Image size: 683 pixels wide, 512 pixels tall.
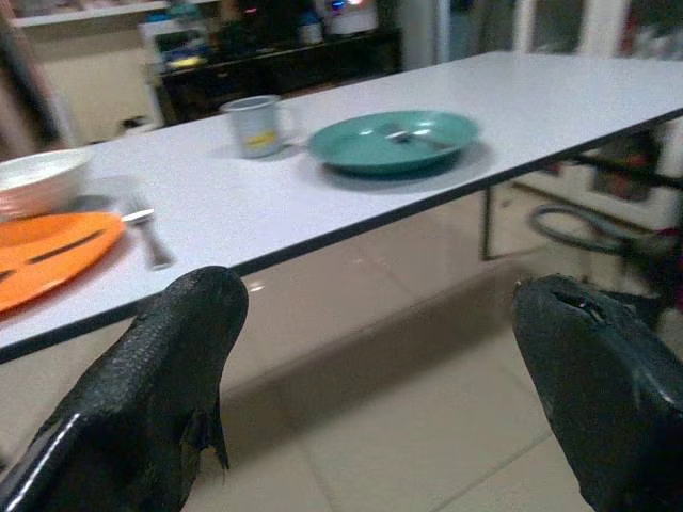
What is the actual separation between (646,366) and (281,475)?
3.225ft

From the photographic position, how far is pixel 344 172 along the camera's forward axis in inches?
20.81

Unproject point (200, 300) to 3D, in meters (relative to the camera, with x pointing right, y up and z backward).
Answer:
(-0.026, -0.008, -0.080)

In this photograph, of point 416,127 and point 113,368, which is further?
point 416,127

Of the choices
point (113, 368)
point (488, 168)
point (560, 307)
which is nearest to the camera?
point (113, 368)

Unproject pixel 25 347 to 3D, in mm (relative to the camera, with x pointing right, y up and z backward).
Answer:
(-237, -67, -323)

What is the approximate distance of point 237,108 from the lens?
64.3 centimetres

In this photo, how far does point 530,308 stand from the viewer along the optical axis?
0.305ft

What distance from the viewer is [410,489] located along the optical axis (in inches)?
34.01

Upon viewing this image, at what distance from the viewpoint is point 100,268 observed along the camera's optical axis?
40.5 cm

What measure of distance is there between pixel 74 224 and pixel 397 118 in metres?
0.432

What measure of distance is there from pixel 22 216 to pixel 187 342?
534 mm

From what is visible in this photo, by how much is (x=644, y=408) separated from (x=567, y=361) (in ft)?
0.058

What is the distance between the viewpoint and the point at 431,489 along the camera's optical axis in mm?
859

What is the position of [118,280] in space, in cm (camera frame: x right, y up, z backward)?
(-20.0, -2.0, -38.7)

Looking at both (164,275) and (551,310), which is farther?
(164,275)

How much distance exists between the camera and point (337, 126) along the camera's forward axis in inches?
23.96

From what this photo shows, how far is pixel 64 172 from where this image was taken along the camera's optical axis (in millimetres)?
505

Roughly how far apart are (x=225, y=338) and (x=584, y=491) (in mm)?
71

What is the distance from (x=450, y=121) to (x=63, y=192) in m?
0.487

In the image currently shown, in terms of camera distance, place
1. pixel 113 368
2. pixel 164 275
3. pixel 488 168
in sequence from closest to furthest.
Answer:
pixel 113 368, pixel 164 275, pixel 488 168

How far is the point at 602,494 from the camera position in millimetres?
70

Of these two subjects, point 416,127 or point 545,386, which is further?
point 416,127
